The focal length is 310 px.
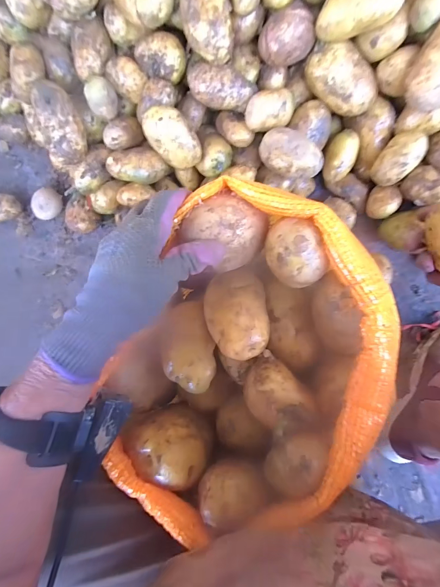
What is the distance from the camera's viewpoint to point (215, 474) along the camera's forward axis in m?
0.28

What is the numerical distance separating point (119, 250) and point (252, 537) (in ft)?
0.79

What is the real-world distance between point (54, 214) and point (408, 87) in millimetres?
719

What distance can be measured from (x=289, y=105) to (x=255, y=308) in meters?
0.40

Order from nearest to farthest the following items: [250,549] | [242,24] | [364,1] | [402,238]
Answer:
[250,549]
[364,1]
[242,24]
[402,238]

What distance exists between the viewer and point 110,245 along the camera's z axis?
0.24 m

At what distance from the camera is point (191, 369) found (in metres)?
0.30

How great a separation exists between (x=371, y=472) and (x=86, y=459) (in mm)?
542

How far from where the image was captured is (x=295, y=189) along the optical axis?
1.970ft

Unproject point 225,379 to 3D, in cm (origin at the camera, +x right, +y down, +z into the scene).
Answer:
(0.7, 9.9, 36.1)

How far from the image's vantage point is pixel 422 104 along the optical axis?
1.612ft

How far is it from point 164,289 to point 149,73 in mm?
480

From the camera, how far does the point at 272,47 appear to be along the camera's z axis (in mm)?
498

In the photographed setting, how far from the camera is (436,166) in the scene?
512mm

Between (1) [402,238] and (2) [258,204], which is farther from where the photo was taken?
(1) [402,238]

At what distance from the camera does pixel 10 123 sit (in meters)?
0.73

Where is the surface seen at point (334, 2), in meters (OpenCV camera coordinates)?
(0.156, -0.394, 0.424)

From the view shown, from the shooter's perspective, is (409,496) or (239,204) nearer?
(239,204)

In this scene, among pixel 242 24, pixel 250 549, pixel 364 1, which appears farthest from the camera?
pixel 242 24

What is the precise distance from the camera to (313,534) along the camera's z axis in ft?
0.77

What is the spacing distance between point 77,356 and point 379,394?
22.5cm

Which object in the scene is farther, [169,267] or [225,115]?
[225,115]

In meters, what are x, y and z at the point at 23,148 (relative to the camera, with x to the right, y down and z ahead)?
(-0.477, -0.353, 0.760)
